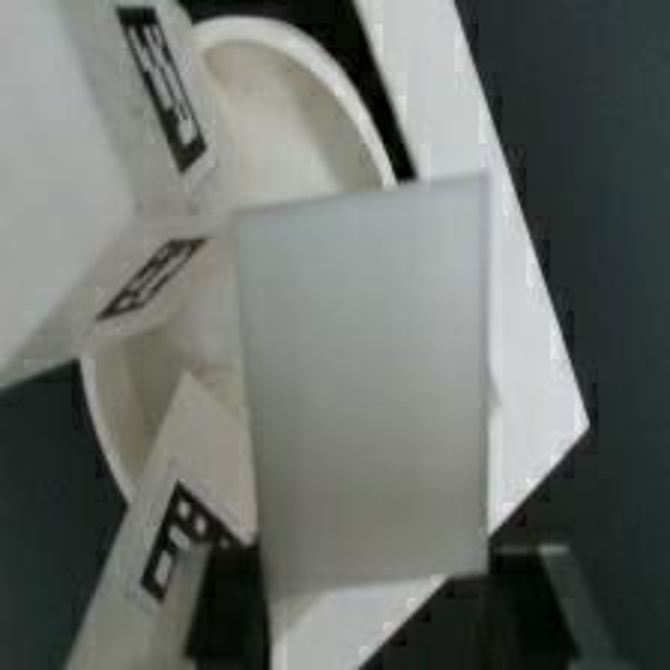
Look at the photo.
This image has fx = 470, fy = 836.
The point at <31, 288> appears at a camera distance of 7.5 centimeters.
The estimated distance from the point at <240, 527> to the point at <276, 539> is 7.0 centimeters.
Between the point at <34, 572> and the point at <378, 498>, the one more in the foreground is the point at <378, 498>.
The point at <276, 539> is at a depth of 6.5 centimeters.
